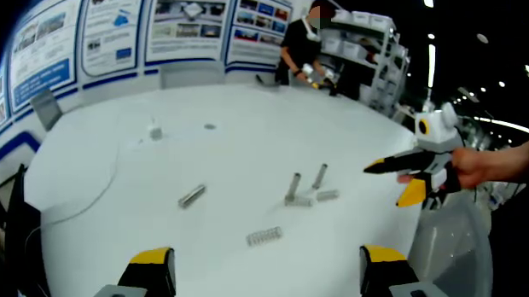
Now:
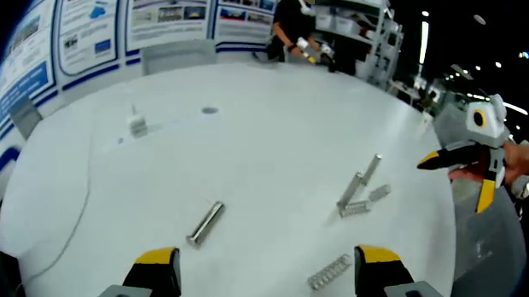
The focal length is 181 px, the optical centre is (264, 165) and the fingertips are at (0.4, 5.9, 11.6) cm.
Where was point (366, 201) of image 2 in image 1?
[311, 199]
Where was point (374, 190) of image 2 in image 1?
[322, 192]
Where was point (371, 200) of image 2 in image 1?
[317, 199]
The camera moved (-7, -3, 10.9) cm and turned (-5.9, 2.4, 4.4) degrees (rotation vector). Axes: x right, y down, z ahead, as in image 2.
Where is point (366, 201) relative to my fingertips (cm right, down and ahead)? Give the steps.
Same point in image 1: (311, 199)
Lens distortion: too large to triangulate
Depth by eye ≈ 22.8 cm
Right of the camera ≈ 14.6 cm
Down from the camera ≈ 5.2 cm
Offset = (right, down, depth) - fingertips = (14.6, 5.2, 22.8) - (0.4, 5.9, 11.6) = (14.2, -0.7, 11.2) cm
Between the fingers? no
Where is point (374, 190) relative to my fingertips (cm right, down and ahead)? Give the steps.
Same point in image 1: (322, 192)
Lens distortion: too large to triangulate
Depth by eye ≈ 24.6 cm
Right of the camera ≈ 17.1 cm
Down from the camera ≈ 4.0 cm
Offset = (right, down, depth) - fingertips = (17.1, 4.0, 24.6) - (0.4, 5.9, 11.6) = (16.7, -1.9, 13.0) cm
Between the fingers? no
